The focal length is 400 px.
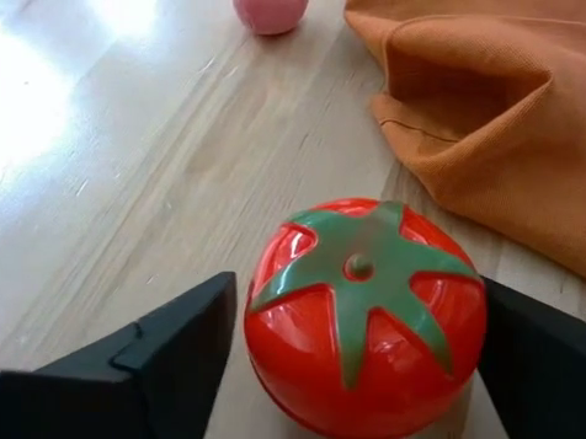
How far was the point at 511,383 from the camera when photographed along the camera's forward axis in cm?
7.9

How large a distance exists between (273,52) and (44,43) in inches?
4.04

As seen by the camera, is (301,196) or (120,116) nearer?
(301,196)

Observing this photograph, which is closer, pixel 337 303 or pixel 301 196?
pixel 337 303

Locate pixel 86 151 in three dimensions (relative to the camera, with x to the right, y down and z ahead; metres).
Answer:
(-0.077, -0.025, 0.154)

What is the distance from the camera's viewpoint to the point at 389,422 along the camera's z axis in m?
0.071

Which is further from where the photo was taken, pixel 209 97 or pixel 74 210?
pixel 209 97

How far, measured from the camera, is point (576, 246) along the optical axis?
11.6 cm

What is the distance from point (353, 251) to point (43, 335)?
0.328 ft

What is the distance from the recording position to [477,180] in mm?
119

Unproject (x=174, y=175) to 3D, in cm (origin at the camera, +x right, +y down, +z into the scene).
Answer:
(-4.3, -1.6, 14.8)

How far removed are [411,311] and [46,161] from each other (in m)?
0.144

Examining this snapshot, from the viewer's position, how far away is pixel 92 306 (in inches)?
4.95

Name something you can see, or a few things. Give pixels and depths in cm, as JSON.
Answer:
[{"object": "red toy tomato", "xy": [367, 320], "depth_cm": 7.2}]

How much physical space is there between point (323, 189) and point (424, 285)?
0.072 meters

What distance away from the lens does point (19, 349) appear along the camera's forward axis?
121mm

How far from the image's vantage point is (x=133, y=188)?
0.146m

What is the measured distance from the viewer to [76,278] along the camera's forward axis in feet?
0.428
